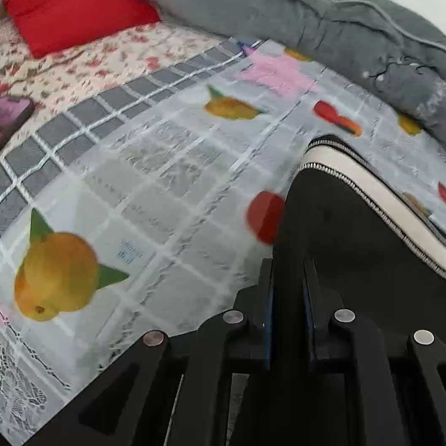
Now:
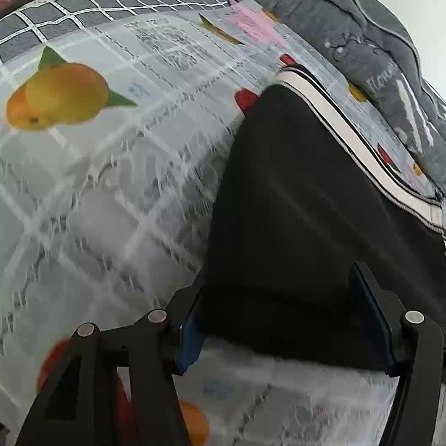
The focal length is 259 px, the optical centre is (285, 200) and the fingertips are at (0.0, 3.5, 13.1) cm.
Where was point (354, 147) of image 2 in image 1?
[406, 229]
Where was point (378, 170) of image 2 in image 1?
[434, 247]
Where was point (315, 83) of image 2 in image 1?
[352, 154]
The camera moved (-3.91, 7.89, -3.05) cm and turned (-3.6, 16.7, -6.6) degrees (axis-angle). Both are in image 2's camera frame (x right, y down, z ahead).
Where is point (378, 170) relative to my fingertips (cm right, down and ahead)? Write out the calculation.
Match in image 1: (434, 247)
Lens distortion: too large to triangulate
Depth by eye ≈ 27.3 cm
Right of the camera ≈ 10.2 cm
Down from the camera ≈ -3.4 cm
From the fingertips = (right, down, depth) - fingertips = (10.2, -3.4, 27.3) - (0.0, 3.5, 13.1) = (10.2, -6.9, 14.2) cm
Between the fingers? no
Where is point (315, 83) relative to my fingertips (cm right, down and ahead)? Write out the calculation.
Match in image 1: (352, 154)
Lens distortion: too large to triangulate
Depth by eye ≈ 24.9 cm
Right of the camera ≈ 3.1 cm
Down from the camera ≈ -12.1 cm
From the fingertips = (right, down, depth) - fingertips = (3.1, -12.1, 24.9) - (0.0, 3.5, 13.1) = (3.1, -15.6, 11.8) cm
Between the fingers? no
